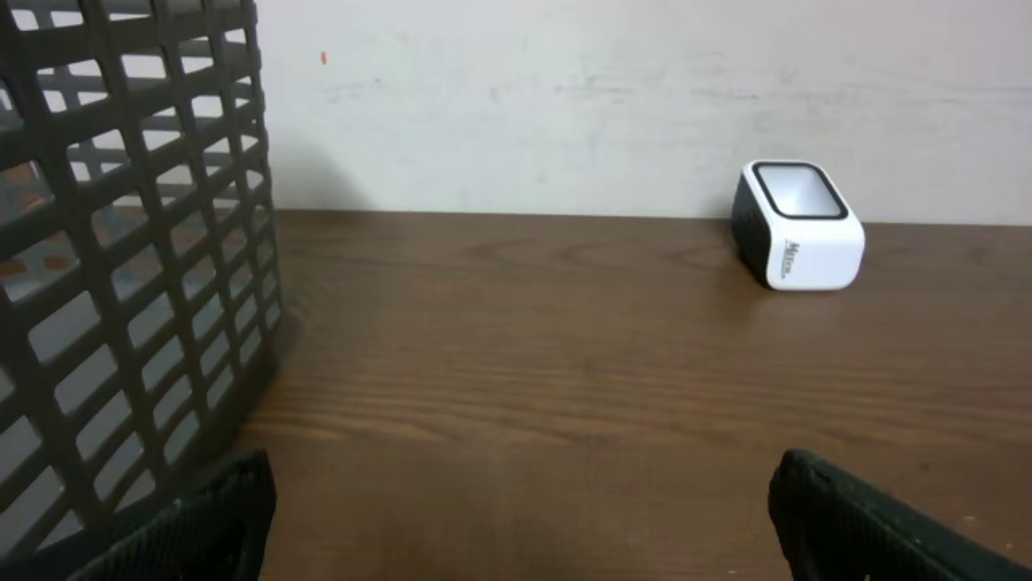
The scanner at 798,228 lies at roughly forty-four centimetres from the camera.
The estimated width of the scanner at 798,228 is twelve centimetres.
